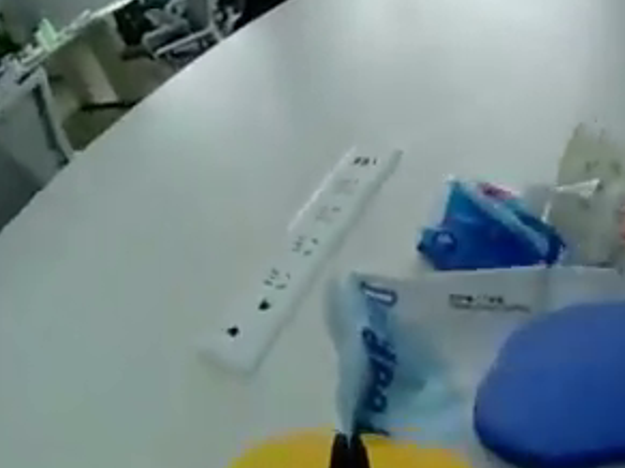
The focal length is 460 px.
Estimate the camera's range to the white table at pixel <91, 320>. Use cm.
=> about 47.6 centimetres
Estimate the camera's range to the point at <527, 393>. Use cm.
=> about 12.1 centimetres
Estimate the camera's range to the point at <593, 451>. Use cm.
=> about 9.9 centimetres
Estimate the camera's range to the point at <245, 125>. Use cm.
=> about 64.7 centimetres
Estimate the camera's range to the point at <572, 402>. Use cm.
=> about 11.4 centimetres
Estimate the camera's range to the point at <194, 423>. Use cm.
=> about 34.1 centimetres
